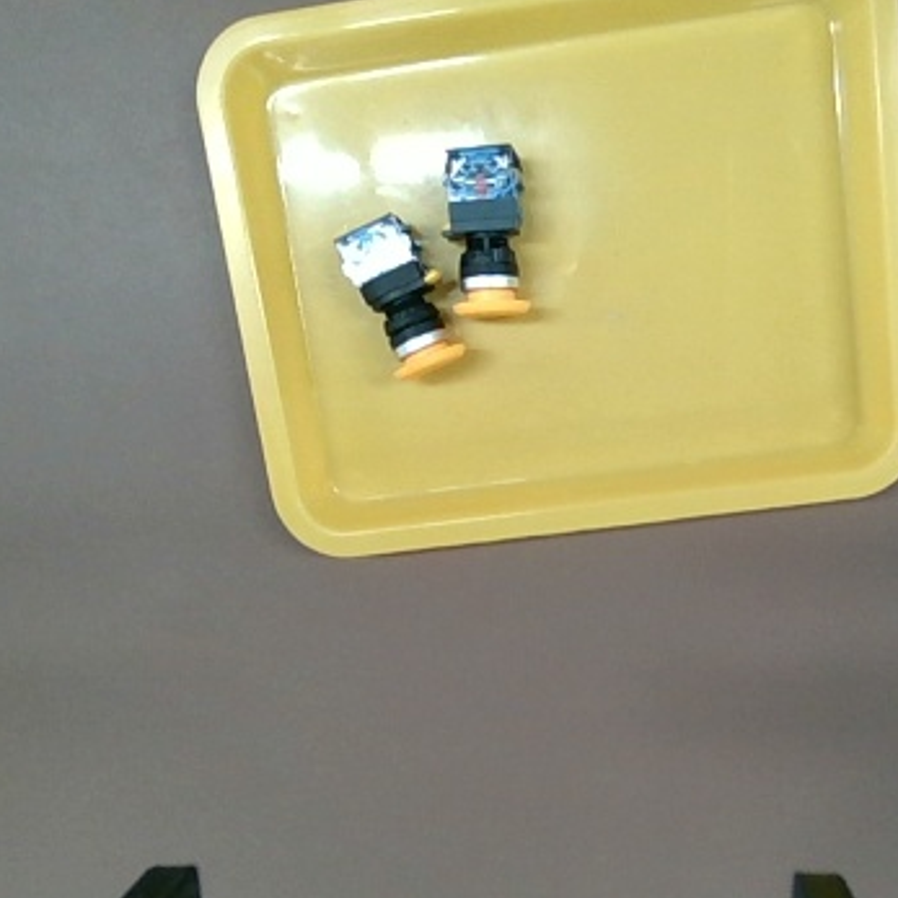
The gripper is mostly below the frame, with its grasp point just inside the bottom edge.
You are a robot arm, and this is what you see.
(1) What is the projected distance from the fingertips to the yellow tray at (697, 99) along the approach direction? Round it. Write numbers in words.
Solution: Thirty-six centimetres.
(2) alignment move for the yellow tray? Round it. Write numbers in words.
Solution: Right by eight centimetres / up by twenty-three centimetres.
